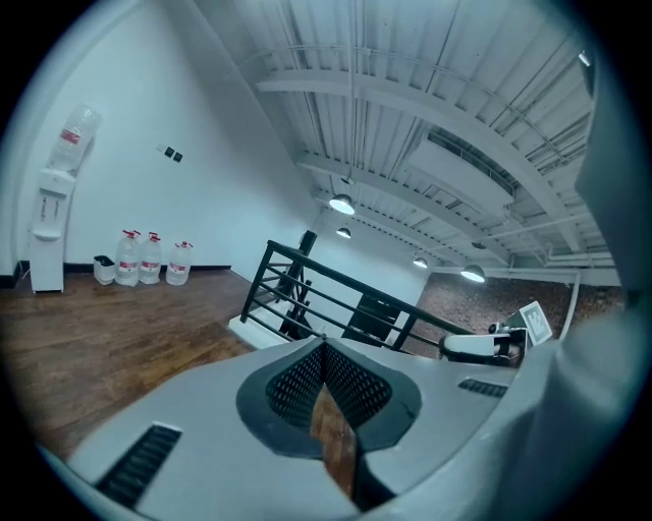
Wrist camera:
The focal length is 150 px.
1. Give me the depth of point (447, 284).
4.399 m.
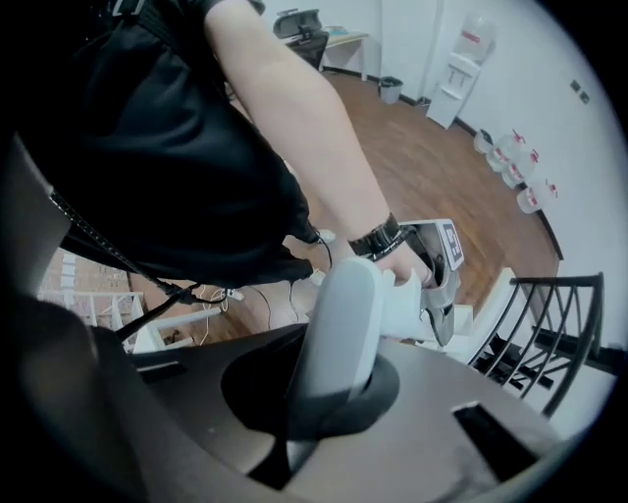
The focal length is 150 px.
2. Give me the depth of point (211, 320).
1.304 m.
